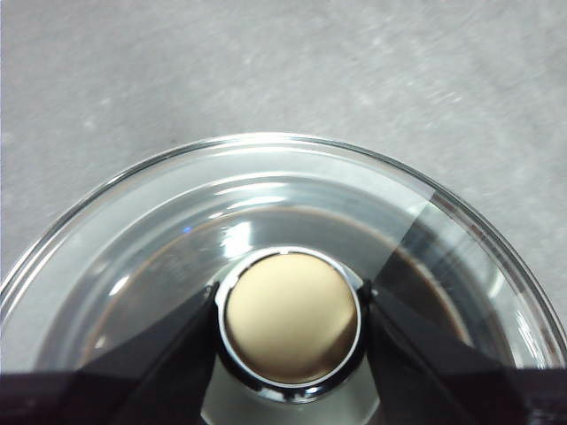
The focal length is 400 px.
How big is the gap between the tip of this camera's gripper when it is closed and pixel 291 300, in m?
0.026

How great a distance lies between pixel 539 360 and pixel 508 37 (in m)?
0.451

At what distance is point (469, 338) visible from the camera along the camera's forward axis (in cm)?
17.2

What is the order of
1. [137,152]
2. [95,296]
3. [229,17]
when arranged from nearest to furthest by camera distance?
[95,296] → [137,152] → [229,17]

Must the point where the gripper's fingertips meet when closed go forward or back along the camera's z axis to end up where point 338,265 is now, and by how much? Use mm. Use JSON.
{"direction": "back", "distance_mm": 20}

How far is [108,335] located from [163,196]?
63mm

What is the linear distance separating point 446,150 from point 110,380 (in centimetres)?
40.7

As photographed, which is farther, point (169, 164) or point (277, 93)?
point (277, 93)

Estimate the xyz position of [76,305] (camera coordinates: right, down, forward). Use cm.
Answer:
(-8.8, 3.8, 16.6)

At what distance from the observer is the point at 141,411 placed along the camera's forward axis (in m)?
0.073

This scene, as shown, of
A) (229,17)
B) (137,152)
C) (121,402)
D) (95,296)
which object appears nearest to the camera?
(121,402)

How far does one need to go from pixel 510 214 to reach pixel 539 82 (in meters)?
0.177

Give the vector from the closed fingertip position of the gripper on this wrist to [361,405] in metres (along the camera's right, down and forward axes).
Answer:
(0.024, 0.038, 0.002)

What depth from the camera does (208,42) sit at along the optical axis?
46.7 centimetres

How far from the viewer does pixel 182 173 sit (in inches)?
7.21

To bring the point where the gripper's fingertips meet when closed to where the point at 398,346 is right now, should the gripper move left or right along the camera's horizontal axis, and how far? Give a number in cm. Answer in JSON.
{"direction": "right", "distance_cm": 2.5}

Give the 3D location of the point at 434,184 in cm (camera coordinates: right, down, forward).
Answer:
(6.7, -1.3, 18.6)

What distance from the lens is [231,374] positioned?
107 mm

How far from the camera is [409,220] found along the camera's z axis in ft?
0.615

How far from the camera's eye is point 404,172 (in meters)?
0.189

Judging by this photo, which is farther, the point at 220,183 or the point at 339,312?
the point at 220,183

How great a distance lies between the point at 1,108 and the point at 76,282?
36.5cm

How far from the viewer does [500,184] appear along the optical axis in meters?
0.400

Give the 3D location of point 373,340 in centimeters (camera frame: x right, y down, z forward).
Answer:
(2.3, 3.5, 10.9)

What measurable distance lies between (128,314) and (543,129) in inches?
17.44

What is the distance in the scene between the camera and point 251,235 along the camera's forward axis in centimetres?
18.8

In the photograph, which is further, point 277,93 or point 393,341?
point 277,93
